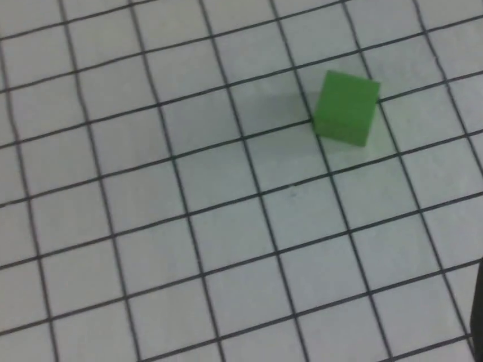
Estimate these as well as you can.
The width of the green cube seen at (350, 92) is 3.5 centimetres.
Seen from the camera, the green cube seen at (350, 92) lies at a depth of 31.2 centimetres.
